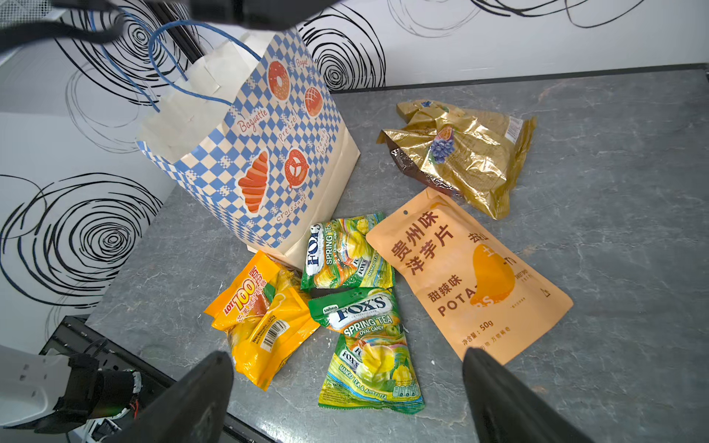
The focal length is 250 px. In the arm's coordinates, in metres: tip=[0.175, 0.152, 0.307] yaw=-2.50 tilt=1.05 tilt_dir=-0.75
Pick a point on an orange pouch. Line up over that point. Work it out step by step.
Orange pouch: at (468, 276)
Spot straight below the gripper: (408, 377)
Error right in the picture ≈ 0.098 m
Error up in the picture ≈ 0.111 m
Picture right, in the arm's axes = (cos(yaw), sin(yaw)) = (cos(-2.50), sin(-2.50)) = (-0.801, -0.598)
Picture up, in the arm's axes = (-sin(yaw), cos(yaw)) = (0.598, -0.801)
Move = error right × picture right + error up × picture up = 0.098 × (-0.801, -0.598) + 0.111 × (0.598, -0.801) = (-0.012, -0.148) m
New position = tip + move = (0.175, 0.152) + (-0.012, -0.148) = (0.163, 0.004) m
Length of the move = √((-0.012)² + (-0.148)²) = 0.148 m
Lined up already (within 0.02 m)? 0.148 ≥ 0.02, so no
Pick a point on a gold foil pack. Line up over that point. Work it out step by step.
Gold foil pack: at (460, 157)
Spot straight below the gripper: (408, 377)
Error right in the picture ≈ 0.131 m
Error up in the picture ≈ 0.297 m
Picture right, in the arm's axes = (cos(yaw), sin(yaw)) = (cos(-2.50), sin(-2.50)) = (-0.801, -0.598)
Picture up, in the arm's axes = (-sin(yaw), cos(yaw)) = (0.598, -0.801)
Move = error right × picture right + error up × picture up = 0.131 × (-0.801, -0.598) + 0.297 × (0.598, -0.801) = (0.073, -0.316) m
New position = tip + move = (0.175, 0.152) + (0.073, -0.316) = (0.248, -0.164) m
Length of the move = √(0.073² + (-0.316)²) = 0.324 m
Lined up already (within 0.02 m)? 0.324 ≥ 0.02, so no
